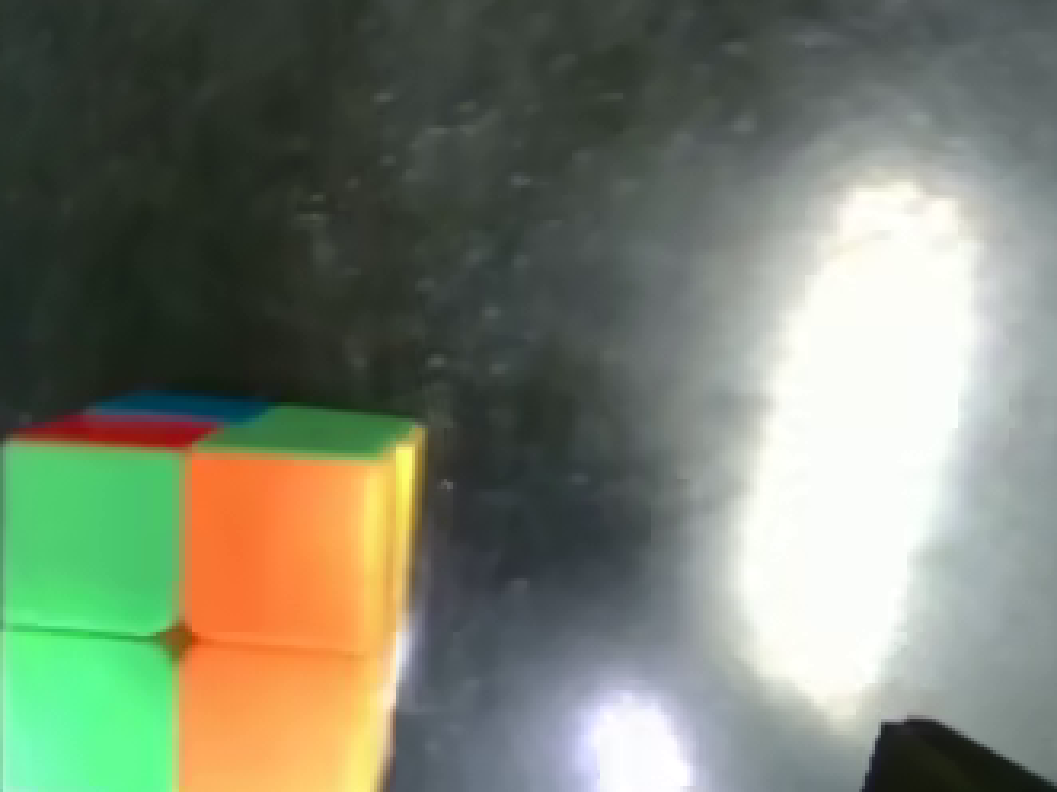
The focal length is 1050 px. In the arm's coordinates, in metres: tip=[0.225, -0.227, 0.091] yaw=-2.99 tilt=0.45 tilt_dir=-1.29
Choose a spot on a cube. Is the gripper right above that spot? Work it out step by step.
Cube: at (202, 611)
Spot straight below the gripper: (467, 496)
Offset right in the image ≈ -0.029 m
Offset up in the image ≈ -0.002 m
Image right, in the arm's axes = (cos(yaw), sin(yaw)) = (cos(-2.99), sin(-2.99)) = (-0.989, -0.151)
Image up, in the arm's axes = (-sin(yaw), cos(yaw)) = (0.151, -0.989)
Move = offset right × image right + offset up × image up = -0.029 × (-0.989, -0.151) + (-0.002) × (0.151, -0.989) = (0.028, 0.006) m
Target = tip + move = (0.225, -0.227) + (0.028, 0.006) = (0.253, -0.221) m
Length of the move = √(0.028² + 0.006²) = 0.029 m
Lined up (within 0.02 m)? 0.029 ≥ 0.02, so no
